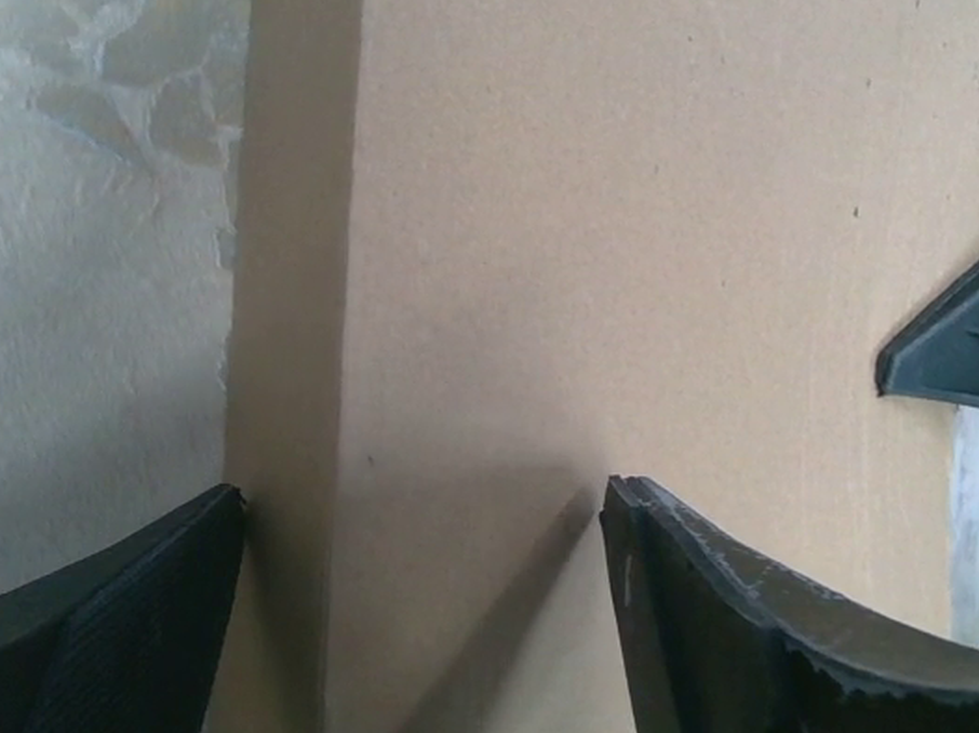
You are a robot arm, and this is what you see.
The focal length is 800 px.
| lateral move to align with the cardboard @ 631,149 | 1.6 in to the right |
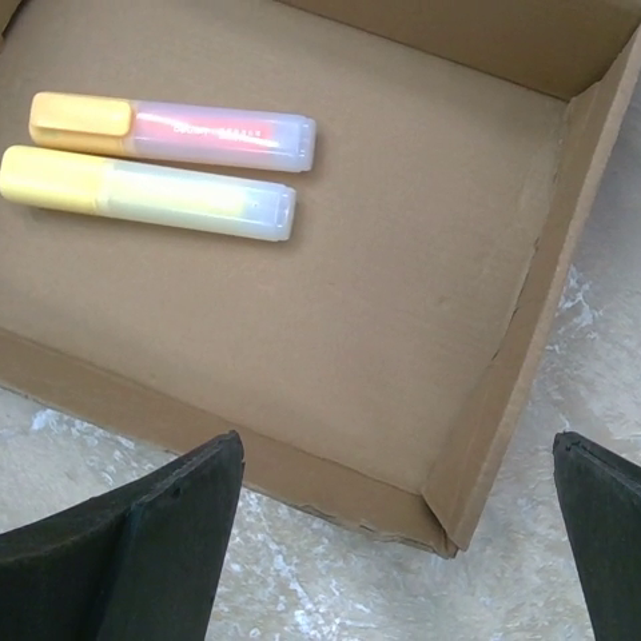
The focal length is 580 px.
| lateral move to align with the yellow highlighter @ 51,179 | 5.5 in to the left |
